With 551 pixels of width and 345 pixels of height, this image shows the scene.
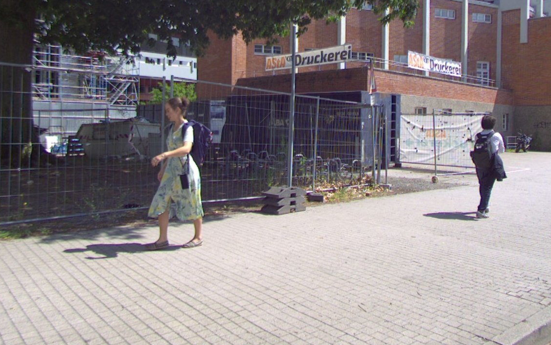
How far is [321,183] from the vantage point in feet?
34.5

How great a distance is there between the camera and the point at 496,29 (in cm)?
3418

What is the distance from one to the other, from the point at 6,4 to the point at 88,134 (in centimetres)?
866

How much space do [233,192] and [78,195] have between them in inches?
115

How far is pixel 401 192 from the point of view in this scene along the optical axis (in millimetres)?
10939

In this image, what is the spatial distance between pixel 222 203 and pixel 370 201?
289 centimetres

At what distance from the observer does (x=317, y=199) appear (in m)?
9.30

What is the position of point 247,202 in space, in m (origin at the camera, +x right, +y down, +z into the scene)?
(-0.51, 0.51, 8.84)

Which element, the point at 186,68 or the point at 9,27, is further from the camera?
the point at 186,68

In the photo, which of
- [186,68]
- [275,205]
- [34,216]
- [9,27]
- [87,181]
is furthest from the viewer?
[186,68]

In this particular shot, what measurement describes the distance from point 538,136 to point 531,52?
5716mm

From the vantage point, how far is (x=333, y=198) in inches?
378

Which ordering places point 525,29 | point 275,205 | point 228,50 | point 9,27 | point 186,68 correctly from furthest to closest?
1. point 186,68
2. point 525,29
3. point 228,50
4. point 9,27
5. point 275,205

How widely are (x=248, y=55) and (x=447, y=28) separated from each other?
14581mm

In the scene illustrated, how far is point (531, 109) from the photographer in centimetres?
3329

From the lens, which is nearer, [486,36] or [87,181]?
[87,181]

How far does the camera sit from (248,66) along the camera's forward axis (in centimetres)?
2857

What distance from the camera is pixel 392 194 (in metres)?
10.5

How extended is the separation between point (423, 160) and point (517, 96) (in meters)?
20.7

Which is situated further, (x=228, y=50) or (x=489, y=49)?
(x=489, y=49)

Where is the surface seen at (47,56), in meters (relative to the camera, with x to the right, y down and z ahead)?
(-14.90, -7.28, 31.24)

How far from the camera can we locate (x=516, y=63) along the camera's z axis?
33726 millimetres

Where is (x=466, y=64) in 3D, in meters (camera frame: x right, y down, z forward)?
(13.50, -7.29, 33.31)
